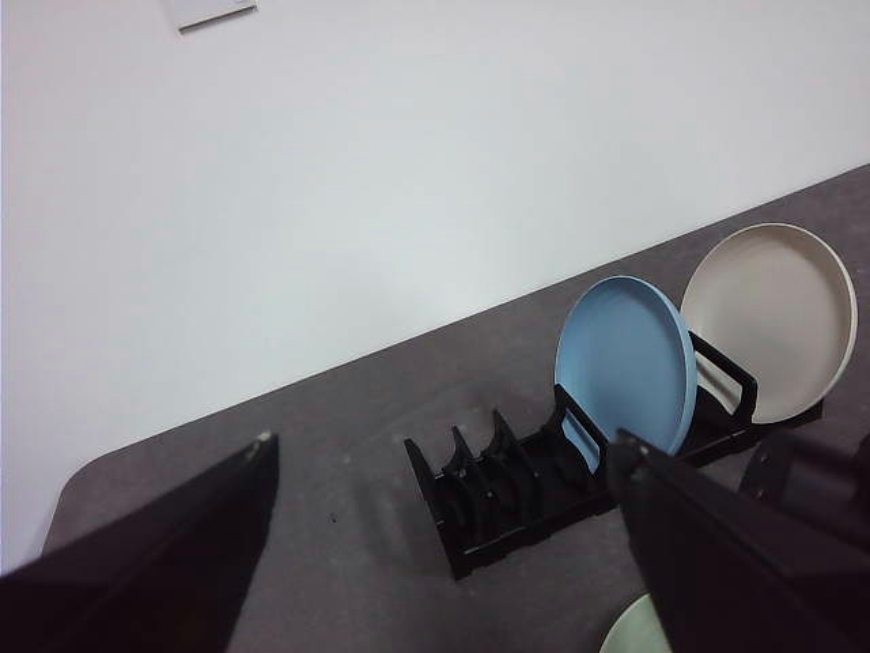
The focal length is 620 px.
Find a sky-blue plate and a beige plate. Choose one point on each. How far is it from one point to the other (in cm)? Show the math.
Sky-blue plate: pixel (625, 354), depth ≈ 61.4 cm
Beige plate: pixel (775, 320), depth ≈ 61.7 cm
Gap across the image ≈ 15.2 cm
Depth gap = 61.7 - 61.4 = 0.3 cm
Distance = √(gap across the image² + depth gap²) = √(15.2² + 0.3²) = 15.2 cm
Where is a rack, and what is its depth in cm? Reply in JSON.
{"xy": [510, 491], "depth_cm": 62.0}
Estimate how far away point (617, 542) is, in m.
0.566
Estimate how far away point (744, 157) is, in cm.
91.7
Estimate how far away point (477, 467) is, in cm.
63.3
